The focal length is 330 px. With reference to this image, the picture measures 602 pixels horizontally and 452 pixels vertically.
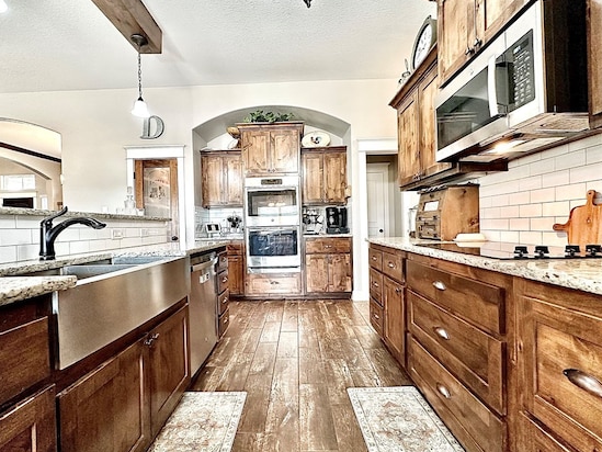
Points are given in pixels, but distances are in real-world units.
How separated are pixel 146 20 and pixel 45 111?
2.72 m

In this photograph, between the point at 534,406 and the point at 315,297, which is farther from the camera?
the point at 315,297

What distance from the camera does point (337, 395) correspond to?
1.97 m

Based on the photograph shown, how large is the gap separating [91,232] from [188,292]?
0.75 meters

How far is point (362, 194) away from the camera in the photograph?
181 inches

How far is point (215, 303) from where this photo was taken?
2.63 meters

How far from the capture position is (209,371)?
2.33 m

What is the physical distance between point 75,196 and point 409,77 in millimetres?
4627

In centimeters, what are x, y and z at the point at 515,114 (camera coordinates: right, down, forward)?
(84, -43, 133)

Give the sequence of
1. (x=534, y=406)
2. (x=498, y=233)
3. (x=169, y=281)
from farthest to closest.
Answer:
(x=498, y=233)
(x=169, y=281)
(x=534, y=406)

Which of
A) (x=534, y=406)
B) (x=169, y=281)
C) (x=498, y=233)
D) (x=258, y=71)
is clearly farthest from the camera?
(x=258, y=71)

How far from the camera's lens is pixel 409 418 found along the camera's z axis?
1.73 m

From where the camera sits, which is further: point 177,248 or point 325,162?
point 325,162

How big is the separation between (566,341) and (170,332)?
1.58 m

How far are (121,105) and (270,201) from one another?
2.51 metres

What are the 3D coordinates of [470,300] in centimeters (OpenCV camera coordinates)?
(65, 28, 130)

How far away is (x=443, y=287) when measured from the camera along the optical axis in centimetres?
154

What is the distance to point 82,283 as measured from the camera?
0.97 metres

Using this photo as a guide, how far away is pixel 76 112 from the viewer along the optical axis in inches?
183

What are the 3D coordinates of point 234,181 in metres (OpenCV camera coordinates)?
(-1.03, -0.68, 5.08)

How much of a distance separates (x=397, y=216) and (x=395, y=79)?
251cm

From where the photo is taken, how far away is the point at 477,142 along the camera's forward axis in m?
1.63

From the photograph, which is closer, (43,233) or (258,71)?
(43,233)
